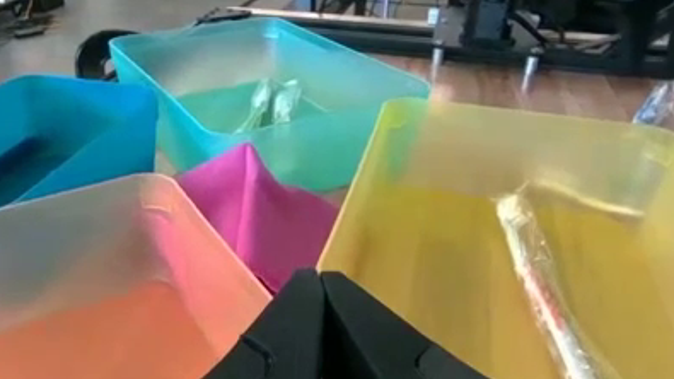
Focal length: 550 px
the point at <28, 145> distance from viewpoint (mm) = 486
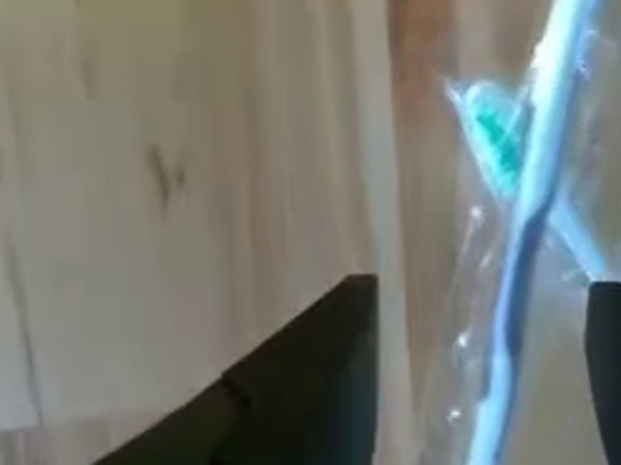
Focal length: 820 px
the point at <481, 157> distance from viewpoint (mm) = 179
